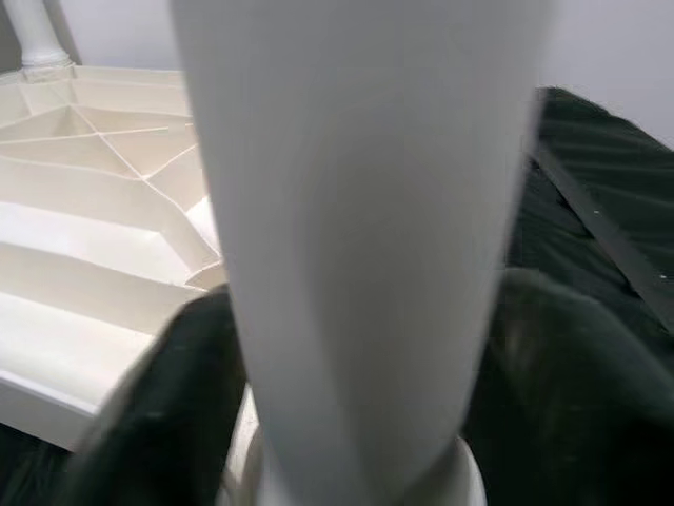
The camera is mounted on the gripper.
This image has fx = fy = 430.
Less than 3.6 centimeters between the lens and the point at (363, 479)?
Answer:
No
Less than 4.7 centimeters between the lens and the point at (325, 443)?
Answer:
No
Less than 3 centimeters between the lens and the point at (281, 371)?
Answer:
No
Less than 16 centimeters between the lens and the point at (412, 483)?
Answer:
Yes
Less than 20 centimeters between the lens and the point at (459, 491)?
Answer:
Yes
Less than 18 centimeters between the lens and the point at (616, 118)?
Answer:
No
